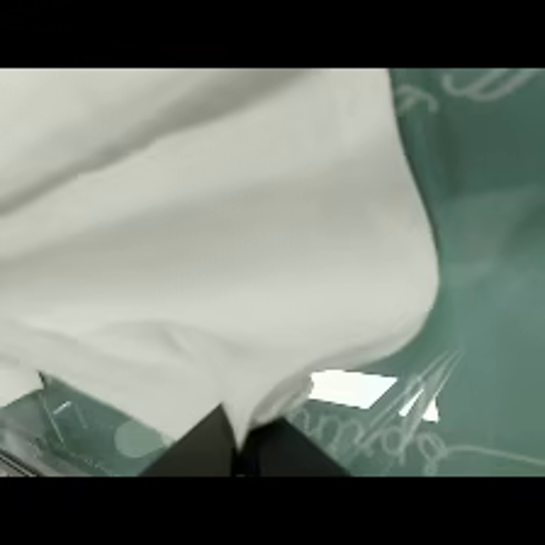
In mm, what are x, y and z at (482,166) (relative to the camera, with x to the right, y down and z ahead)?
(70, -39, 160)

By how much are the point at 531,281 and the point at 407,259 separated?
4.1 cm

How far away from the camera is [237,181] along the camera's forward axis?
22.8 centimetres

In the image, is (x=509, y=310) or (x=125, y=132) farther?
(x=125, y=132)

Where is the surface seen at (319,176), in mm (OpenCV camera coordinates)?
(30, -46, 202)

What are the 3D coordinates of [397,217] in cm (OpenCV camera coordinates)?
(5.5, -2.9, 18.9)

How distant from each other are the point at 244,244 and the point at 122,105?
83 mm

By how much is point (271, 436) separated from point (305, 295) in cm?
9.0

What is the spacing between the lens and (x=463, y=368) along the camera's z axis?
196 millimetres

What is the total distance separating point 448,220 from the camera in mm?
175

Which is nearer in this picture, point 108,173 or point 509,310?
point 509,310

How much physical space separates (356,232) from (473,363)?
0.06m

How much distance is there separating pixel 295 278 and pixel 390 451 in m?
0.09

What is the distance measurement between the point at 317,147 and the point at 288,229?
3.8 cm

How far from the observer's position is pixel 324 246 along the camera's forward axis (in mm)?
216

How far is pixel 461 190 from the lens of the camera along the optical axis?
168 mm

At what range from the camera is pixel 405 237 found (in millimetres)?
191

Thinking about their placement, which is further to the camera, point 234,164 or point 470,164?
point 234,164

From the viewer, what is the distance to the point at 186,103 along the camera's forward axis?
224 millimetres

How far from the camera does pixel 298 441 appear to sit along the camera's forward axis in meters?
0.15

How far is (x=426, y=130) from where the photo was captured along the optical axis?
0.547ft
